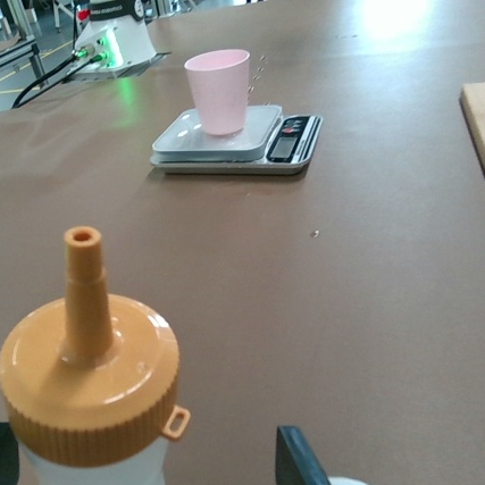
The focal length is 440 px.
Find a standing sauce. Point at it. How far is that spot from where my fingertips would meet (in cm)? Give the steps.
Where the fingertips would meet: pixel (151, 434), depth ≈ 16.4 cm
Standing sauce: pixel (92, 396), depth ≈ 11.7 cm
Forward = object depth - fingertip depth = 11.7 - 16.4 = -4.7 cm
Right of the fingertips ≈ -1.3 cm
Down from the fingertips ≈ -2.7 cm
Distance = √(forward² + right² + down²) = √((-4.7)² + (-1.3)² + (-2.7)²) = 5.6 cm
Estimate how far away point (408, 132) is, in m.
0.55
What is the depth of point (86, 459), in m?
0.12
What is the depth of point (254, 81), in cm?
82.1
